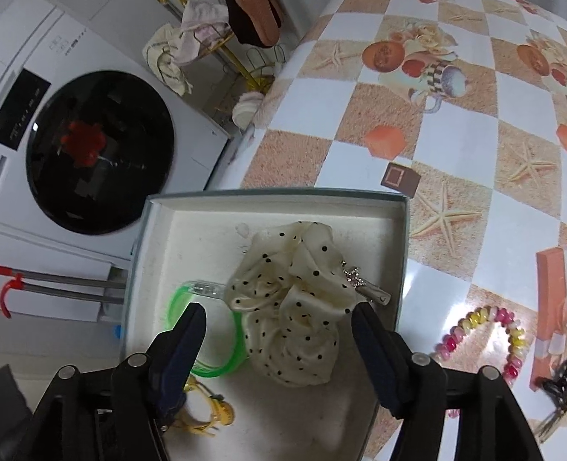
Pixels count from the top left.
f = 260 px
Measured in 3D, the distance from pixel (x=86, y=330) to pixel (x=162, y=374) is 92.2 centimeters.
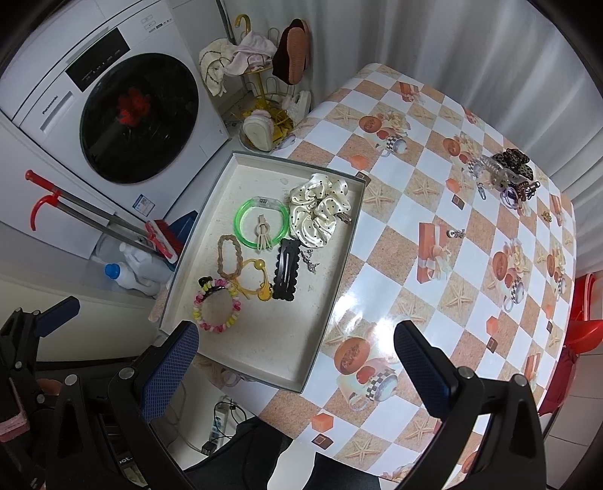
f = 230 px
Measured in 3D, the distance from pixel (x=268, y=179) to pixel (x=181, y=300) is 22.8 centimeters.
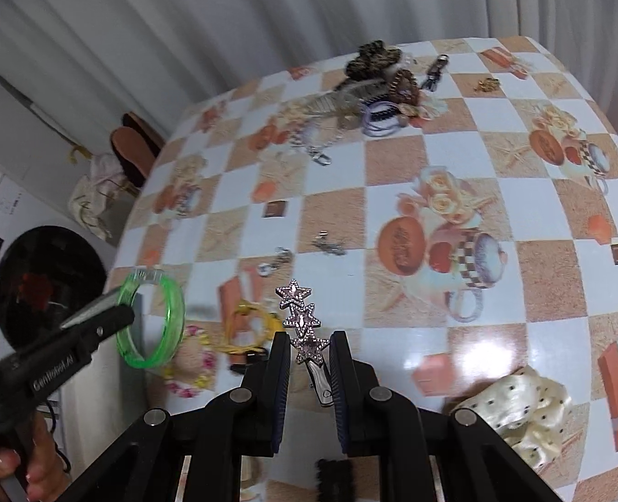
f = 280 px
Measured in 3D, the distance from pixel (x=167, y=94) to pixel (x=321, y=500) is 96.1 centimeters.
